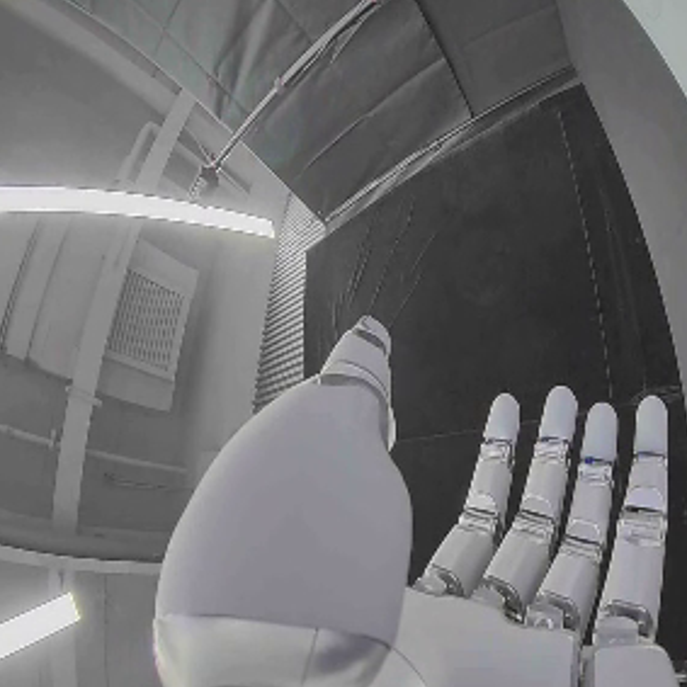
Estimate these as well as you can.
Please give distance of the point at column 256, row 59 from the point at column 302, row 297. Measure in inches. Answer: 31
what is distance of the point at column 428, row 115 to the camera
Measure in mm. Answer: 1126
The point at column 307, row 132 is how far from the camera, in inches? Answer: 51
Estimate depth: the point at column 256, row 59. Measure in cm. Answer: 106
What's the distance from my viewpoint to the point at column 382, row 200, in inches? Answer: 47
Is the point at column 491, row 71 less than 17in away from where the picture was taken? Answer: no
